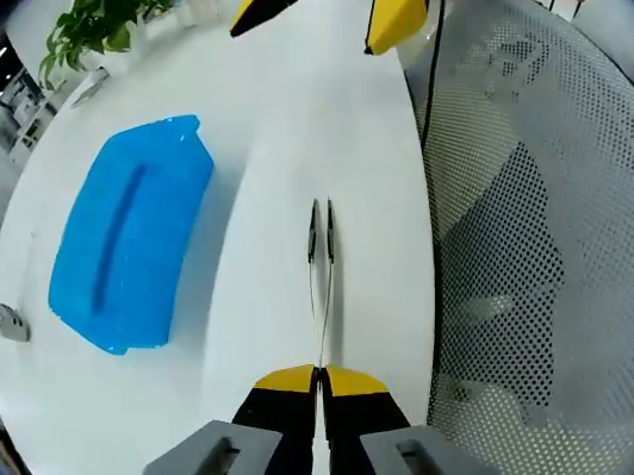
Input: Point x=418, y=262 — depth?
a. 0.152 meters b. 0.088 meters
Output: a. 0.152 meters
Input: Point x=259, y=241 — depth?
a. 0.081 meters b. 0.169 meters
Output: b. 0.169 meters
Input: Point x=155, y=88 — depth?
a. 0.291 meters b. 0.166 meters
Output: a. 0.291 meters
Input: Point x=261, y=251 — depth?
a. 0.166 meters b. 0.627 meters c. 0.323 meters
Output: a. 0.166 meters
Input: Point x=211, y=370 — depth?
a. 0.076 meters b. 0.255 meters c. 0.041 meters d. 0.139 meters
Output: d. 0.139 meters
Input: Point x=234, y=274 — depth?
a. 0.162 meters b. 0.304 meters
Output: a. 0.162 meters
